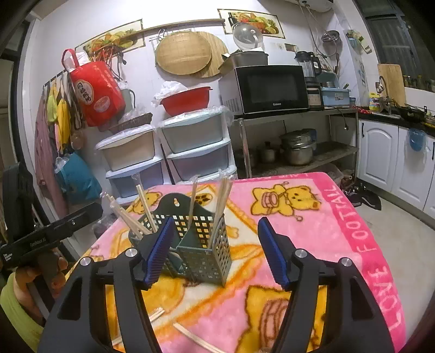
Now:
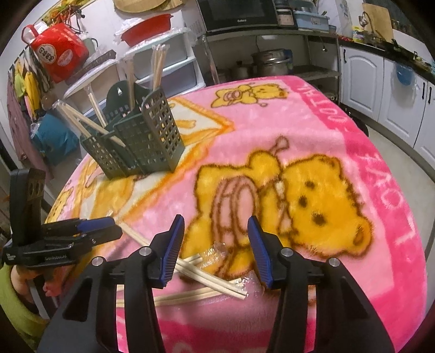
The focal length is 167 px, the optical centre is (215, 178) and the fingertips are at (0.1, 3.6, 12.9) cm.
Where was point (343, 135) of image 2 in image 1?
[362, 257]
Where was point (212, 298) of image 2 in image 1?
out of view
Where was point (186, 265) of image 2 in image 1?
out of view
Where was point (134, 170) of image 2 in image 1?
[183, 275]
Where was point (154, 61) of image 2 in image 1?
[219, 187]
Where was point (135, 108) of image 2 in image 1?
[192, 225]
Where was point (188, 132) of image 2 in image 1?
[233, 243]
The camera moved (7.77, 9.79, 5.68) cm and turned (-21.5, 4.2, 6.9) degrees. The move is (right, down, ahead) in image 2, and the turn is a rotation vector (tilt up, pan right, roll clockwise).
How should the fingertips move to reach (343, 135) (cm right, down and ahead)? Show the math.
Same point in image 1: (362, 257)
Lens distortion: too large to triangulate
Depth by eye ≈ 19.2 cm
Right of the camera ≈ 19.3 cm
Down from the camera ≈ -6.5 cm
From the fingertips = (right, down, depth) − fingertips = (19.3, -6.5, 19.2) − (0.1, 3.6, 12.9) = (19.2, -10.1, 6.3) cm
If I closed now, would that point be between the fingertips? no
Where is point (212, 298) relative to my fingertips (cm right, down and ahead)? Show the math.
Same point in image 1: out of view, so can't triangulate
Depth by eye ≈ 11.8 cm
Right of the camera ≈ -0.3 cm
Down from the camera ≈ 10.4 cm
From the fingertips = (right, down, depth) − fingertips = (-0.3, 10.4, 11.8) − (0.1, 3.6, 12.9) = (-0.4, 6.8, -1.1) cm
If I closed now, would that point be between the fingertips? no
